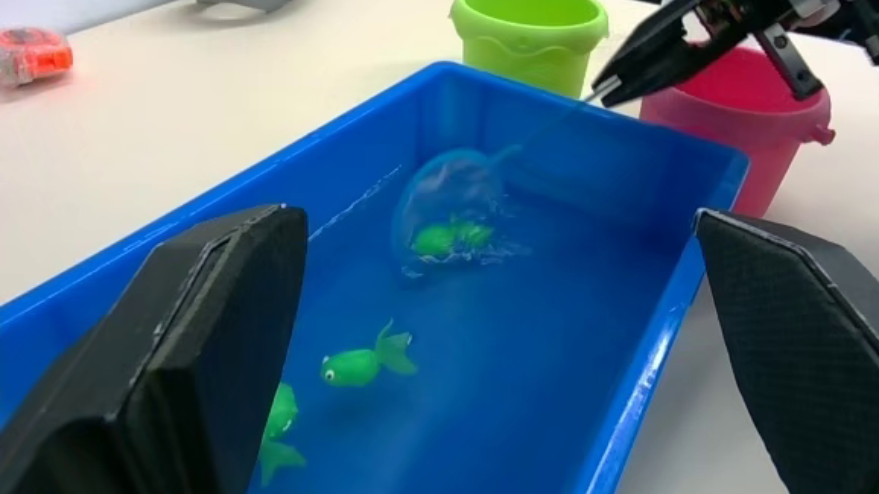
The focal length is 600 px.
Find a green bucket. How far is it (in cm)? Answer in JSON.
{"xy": [528, 32], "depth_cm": 41.3}
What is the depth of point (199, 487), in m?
0.064
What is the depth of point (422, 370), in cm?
26.5
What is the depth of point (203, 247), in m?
0.073
